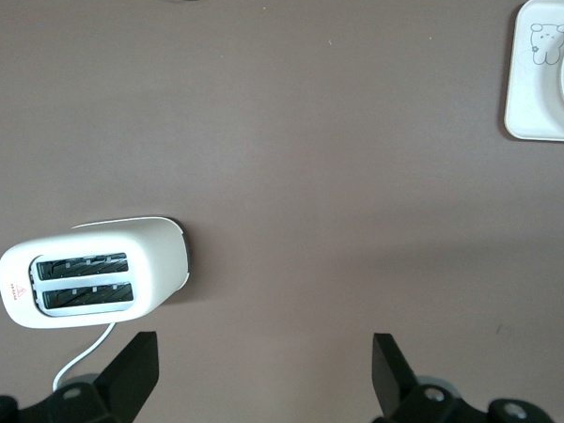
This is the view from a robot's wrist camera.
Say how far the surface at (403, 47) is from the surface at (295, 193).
approx. 0.30 m

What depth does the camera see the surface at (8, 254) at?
approx. 0.49 m

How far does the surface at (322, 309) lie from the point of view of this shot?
approx. 0.64 m

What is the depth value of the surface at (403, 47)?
approx. 0.60 m

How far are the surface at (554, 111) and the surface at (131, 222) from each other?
approx. 0.72 m

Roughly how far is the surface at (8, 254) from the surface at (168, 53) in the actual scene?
approx. 0.39 m

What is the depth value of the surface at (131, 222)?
approx. 0.60 m

